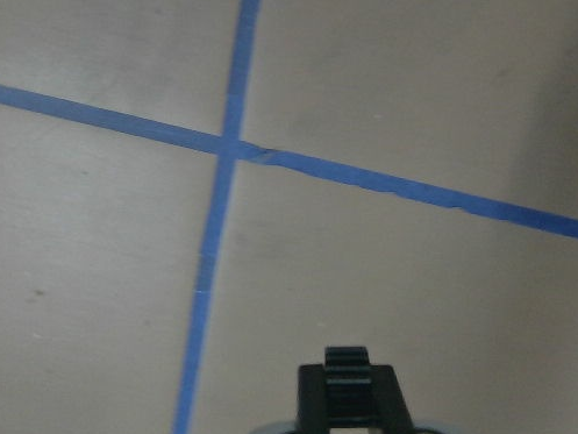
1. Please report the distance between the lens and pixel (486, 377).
30.7cm.
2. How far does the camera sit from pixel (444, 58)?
25.5cm.
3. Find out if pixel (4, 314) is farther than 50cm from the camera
Nope.
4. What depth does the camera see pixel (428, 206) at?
27.9cm.
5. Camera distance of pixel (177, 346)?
32.2cm.
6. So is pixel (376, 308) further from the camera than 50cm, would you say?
Nope.
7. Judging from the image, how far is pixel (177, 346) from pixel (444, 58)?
21.8cm.
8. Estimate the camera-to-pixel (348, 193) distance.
28.2cm.
